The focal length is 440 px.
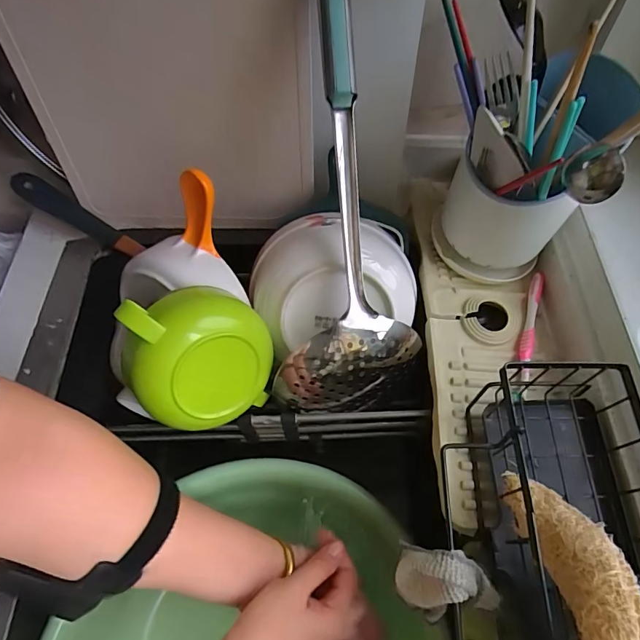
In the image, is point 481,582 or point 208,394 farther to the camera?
point 208,394

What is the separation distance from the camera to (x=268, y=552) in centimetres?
37.1

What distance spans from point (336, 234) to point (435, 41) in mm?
257

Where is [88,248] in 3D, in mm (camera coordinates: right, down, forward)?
(-249, -75, 498)

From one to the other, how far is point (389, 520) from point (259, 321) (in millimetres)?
241

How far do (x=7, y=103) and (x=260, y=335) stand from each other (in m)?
0.32

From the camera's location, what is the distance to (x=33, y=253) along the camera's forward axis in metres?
0.51

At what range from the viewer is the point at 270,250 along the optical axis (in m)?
0.44

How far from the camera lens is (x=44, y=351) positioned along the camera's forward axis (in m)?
0.44

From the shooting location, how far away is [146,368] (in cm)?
34.3

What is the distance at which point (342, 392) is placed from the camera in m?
0.40

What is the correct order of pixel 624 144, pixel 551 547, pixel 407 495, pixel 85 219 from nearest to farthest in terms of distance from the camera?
pixel 551 547 → pixel 624 144 → pixel 85 219 → pixel 407 495

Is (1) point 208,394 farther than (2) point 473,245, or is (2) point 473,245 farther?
(2) point 473,245

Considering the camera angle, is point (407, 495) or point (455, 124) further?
point (407, 495)

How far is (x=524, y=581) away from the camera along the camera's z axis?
310mm

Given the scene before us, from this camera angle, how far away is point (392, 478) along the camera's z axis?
2.378ft

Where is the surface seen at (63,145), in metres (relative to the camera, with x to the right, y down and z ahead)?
(-0.243, -0.164, 0.447)

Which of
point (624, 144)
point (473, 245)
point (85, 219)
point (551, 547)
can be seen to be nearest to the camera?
point (551, 547)

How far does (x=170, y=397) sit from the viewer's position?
352 mm

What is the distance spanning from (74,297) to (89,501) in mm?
267

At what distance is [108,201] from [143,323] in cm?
22.3

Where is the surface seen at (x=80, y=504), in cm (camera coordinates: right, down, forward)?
(-14.1, 11.0, 26.4)

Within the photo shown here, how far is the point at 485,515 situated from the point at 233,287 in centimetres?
29.2
